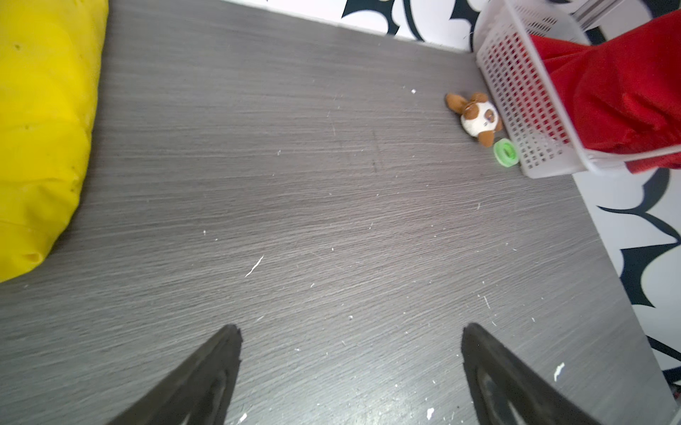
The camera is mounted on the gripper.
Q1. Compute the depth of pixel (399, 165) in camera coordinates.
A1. 35.0 cm from the camera.

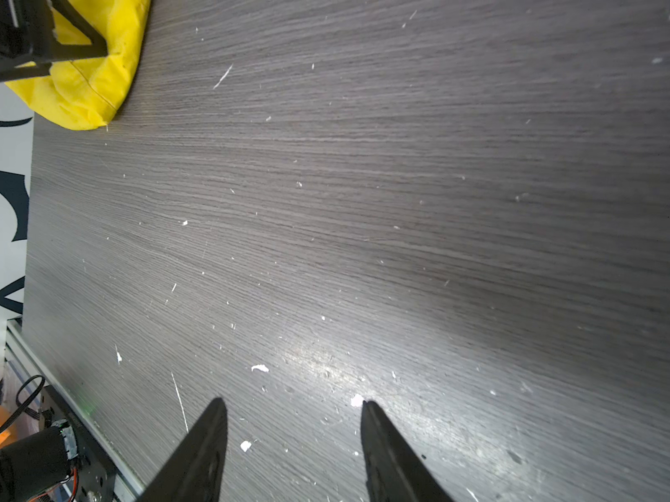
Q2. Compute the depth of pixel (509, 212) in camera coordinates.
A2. 14.1 cm from the camera.

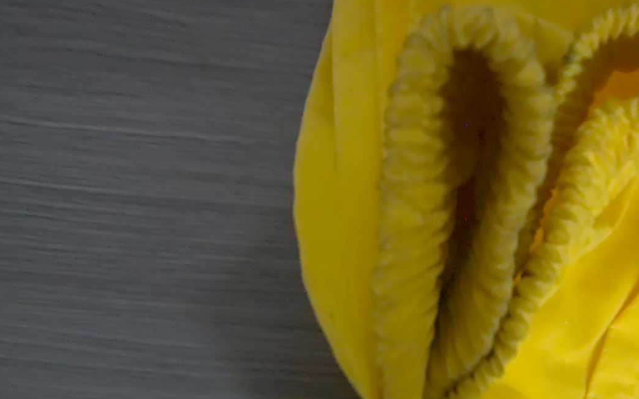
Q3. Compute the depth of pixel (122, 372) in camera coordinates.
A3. 20.8 cm from the camera.

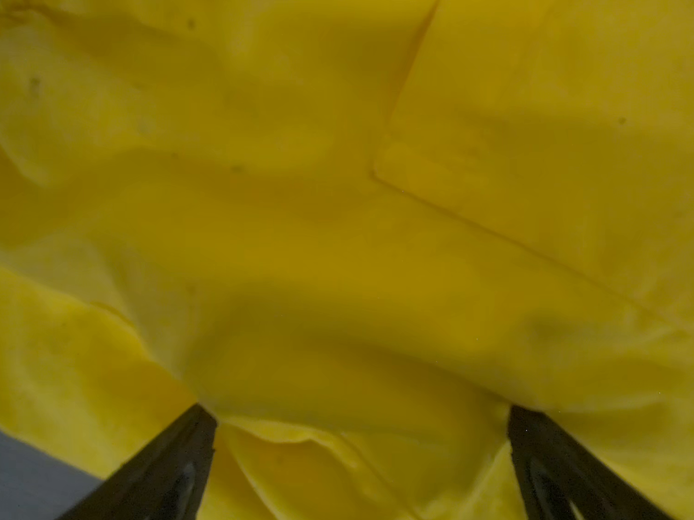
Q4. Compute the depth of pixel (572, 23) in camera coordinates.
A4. 6.7 cm from the camera.

